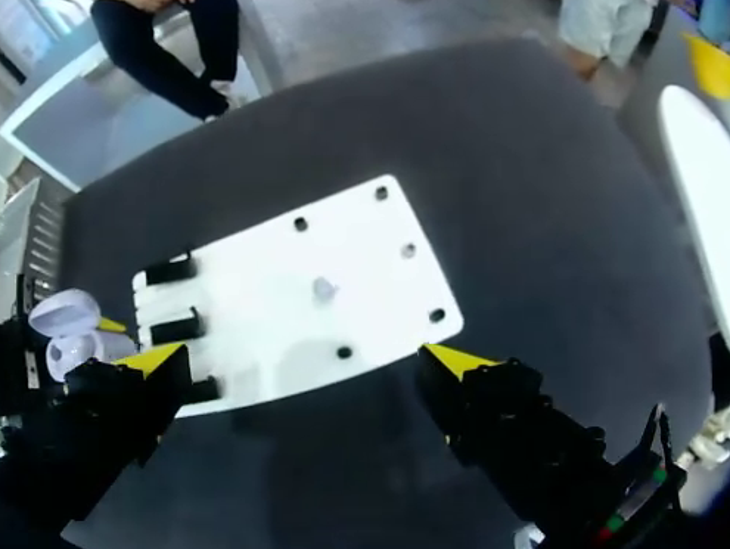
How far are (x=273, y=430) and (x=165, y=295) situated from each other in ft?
0.558

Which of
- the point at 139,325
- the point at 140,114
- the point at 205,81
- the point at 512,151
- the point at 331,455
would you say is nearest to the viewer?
the point at 331,455

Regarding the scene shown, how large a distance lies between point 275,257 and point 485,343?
0.664 ft

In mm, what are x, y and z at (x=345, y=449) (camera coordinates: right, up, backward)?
(-11, -147, -232)

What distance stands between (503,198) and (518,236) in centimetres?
4.2

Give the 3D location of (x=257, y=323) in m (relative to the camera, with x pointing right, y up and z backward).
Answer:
(-0.093, -0.045, -0.260)

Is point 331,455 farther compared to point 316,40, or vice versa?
point 316,40

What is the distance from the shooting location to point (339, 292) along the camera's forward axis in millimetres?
264

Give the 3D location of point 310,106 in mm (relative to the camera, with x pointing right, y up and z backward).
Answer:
(-61, 200, -332)

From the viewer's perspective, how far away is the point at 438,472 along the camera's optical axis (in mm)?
223

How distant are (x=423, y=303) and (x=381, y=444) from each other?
0.407ft

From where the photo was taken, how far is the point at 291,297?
0.266 meters

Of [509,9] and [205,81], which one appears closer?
[205,81]

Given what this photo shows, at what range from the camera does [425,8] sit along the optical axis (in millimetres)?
1398

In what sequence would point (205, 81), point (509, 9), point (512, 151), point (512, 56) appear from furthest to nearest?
point (509, 9) > point (205, 81) > point (512, 56) > point (512, 151)

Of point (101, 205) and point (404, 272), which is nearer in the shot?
point (404, 272)

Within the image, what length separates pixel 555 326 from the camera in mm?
249

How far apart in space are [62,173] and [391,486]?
71.71 inches

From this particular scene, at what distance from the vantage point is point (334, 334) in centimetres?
25.5

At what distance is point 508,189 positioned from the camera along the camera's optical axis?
28.7 cm

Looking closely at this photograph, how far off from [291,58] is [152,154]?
1.382 m

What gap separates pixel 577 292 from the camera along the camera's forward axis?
254 mm

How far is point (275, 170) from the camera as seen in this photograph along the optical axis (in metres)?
0.309
